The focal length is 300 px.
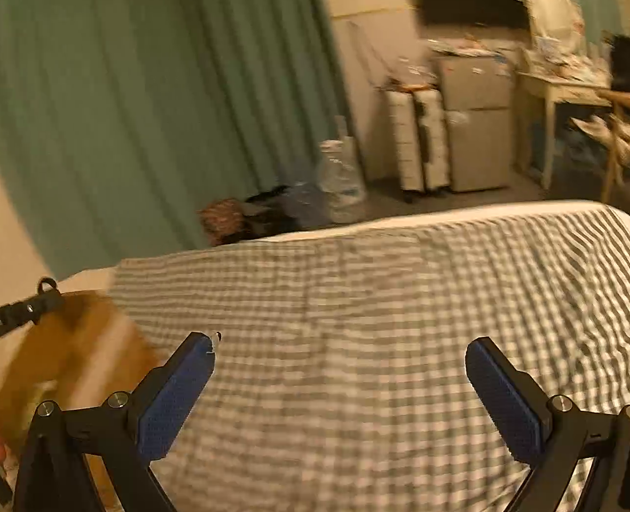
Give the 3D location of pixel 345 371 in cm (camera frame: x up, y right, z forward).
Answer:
(-13.0, 3.3, 32.4)

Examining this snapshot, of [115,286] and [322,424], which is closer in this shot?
[322,424]

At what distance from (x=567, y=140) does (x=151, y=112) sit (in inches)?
82.75

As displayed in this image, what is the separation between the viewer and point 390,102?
53.88 inches

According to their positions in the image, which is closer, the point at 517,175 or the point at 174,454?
the point at 174,454

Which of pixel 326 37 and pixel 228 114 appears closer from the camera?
pixel 326 37

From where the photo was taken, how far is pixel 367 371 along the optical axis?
0.319m

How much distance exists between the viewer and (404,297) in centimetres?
37.5

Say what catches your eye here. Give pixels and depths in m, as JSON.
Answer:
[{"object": "bed", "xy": [391, 312], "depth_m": 0.365}]

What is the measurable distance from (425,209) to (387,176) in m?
0.508

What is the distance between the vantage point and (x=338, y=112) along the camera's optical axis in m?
1.841

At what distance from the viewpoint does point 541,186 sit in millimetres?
1440

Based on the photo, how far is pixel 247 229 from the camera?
176.7 centimetres

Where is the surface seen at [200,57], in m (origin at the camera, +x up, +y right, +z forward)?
(1.344, -0.823, 1.652)

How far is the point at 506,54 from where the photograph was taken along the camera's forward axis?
127.8 centimetres

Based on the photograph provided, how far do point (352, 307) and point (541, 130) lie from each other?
1821 mm

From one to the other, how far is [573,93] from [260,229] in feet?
6.515

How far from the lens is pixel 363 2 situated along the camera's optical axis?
1.341 meters
